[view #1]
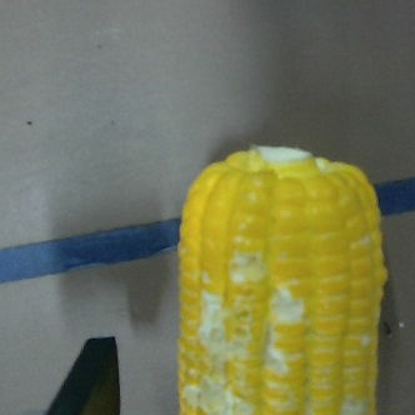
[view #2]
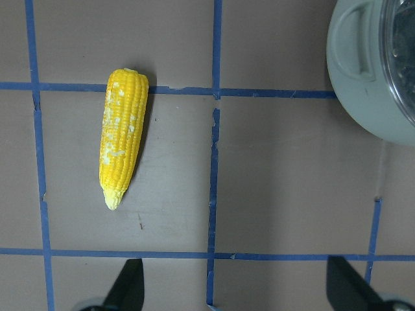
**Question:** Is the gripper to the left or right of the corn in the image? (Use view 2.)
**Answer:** Right

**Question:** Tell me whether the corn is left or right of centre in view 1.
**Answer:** Right

